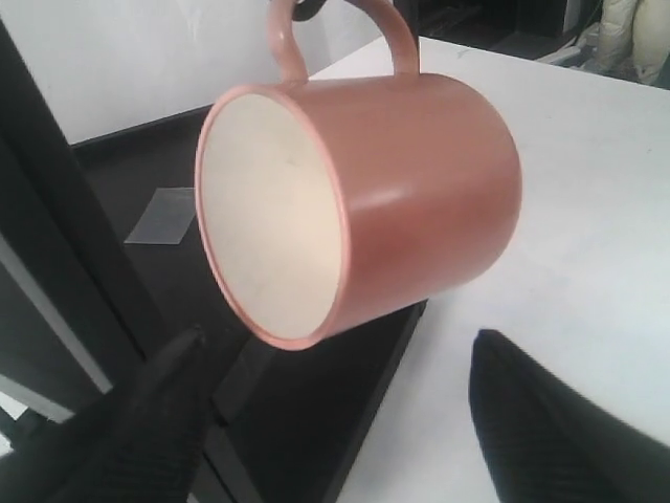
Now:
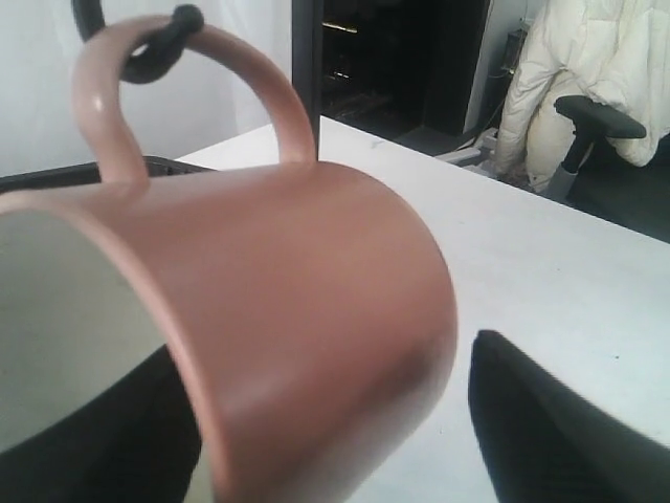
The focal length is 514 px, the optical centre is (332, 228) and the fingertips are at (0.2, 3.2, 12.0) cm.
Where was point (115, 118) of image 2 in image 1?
[291, 43]
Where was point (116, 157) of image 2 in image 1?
[290, 66]
